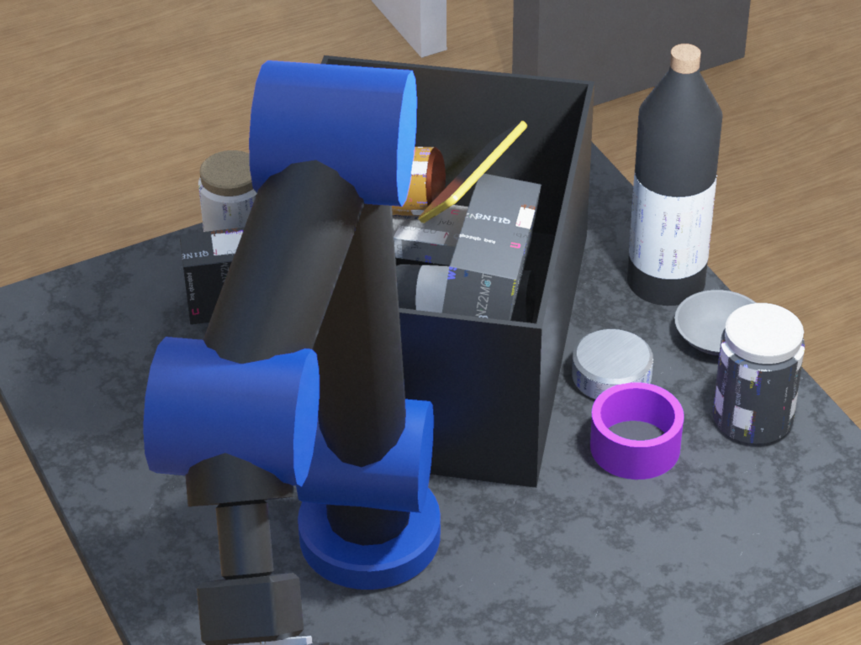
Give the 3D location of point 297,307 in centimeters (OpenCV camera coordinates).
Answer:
(-10.2, -1.1, 158.4)

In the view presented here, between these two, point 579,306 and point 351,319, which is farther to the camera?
point 579,306

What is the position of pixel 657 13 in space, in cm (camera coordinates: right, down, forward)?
(40.0, -54.7, 366.3)

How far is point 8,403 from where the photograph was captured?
7.225 ft

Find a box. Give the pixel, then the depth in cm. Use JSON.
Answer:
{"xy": [492, 249], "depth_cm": 203.8}

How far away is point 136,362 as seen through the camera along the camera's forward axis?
224.7 centimetres

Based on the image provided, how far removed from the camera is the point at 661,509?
207.9 centimetres

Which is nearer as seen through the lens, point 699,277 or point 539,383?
point 539,383

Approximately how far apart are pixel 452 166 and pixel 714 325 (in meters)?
0.347

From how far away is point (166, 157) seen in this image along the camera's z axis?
143.44 inches

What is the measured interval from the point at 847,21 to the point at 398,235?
1.945 metres

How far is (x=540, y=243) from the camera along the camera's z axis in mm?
2379

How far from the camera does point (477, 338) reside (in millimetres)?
1979

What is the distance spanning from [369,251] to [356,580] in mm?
429

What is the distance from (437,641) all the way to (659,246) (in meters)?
0.538

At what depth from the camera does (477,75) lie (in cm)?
225.9

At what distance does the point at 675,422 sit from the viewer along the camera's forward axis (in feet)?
6.895

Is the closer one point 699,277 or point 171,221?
point 699,277
